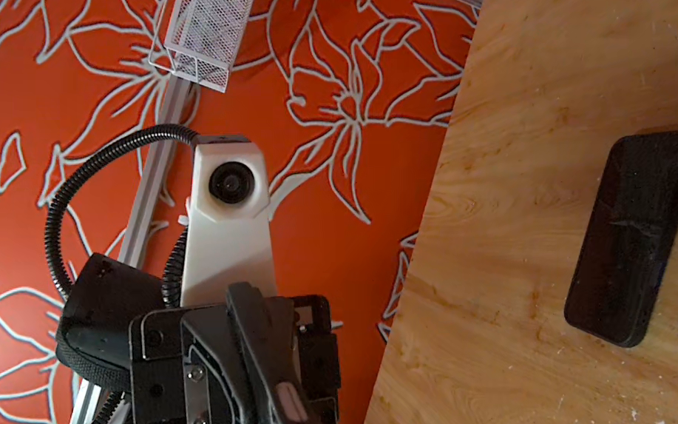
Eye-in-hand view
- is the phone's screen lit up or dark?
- dark
- Is the camera more than 100 cm away from point [17, 25]?
- no
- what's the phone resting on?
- The phone is on a wooden surface.
- What's the distance from my viewpoint to the small black phone at [631, 238]? (Unit: cm) Round it. Reply in plain English.
- The estimated depth of the small black phone at [631, 238] from the camera is 39 cm.
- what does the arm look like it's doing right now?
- It isn't clear, but the gripper isn't holding the phone and may be about to reach for it.
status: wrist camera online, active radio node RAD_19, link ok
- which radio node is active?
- The active radio node is RAD_19.
